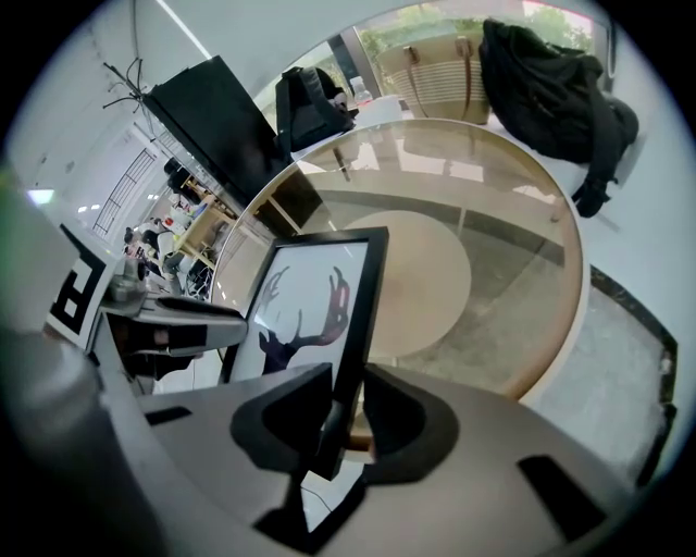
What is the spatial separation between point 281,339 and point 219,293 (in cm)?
24.5

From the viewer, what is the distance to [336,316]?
123mm

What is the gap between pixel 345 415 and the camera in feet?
0.316

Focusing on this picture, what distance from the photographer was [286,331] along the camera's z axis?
132 mm

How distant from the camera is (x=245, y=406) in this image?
49 millimetres

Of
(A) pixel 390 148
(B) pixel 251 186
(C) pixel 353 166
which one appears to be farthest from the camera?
(B) pixel 251 186

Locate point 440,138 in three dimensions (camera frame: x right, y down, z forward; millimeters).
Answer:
(206, -320, 275)

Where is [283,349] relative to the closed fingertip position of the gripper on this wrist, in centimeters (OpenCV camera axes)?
(-4.9, 0.6, 2.1)

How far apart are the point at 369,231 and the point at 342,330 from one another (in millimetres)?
85

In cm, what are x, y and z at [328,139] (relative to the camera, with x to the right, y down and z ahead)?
(-9.3, -62.1, 59.5)

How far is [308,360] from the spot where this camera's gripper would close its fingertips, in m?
0.030

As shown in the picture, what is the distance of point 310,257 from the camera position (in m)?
0.150

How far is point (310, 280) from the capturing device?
0.465 ft

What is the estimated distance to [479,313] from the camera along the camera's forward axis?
31.9cm

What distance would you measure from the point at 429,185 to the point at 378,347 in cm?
48.8

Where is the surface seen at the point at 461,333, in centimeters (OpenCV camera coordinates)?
(24.7, 11.8, 31.3)

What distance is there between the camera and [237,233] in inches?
13.63

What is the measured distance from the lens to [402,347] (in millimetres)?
312

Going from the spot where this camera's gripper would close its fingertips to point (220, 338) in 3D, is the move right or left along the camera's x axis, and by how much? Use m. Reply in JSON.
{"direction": "left", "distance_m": 0.110}

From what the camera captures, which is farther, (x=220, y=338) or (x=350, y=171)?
(x=350, y=171)

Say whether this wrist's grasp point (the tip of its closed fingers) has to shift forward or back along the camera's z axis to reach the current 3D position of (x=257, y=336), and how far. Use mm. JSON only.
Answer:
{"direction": "forward", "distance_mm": 33}

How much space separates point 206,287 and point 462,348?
5.440ft

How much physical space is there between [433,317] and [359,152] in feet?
1.550

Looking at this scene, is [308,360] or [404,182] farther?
[404,182]

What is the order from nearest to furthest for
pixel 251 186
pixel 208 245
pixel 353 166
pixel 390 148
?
pixel 390 148
pixel 353 166
pixel 251 186
pixel 208 245

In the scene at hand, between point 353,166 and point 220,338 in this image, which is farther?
point 353,166

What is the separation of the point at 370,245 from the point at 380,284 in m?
0.035
